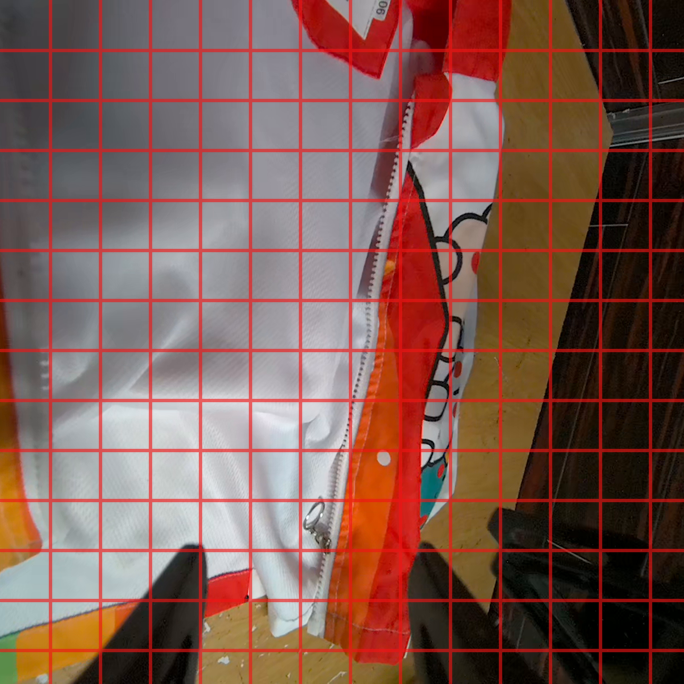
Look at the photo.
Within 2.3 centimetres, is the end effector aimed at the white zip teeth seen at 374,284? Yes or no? No.
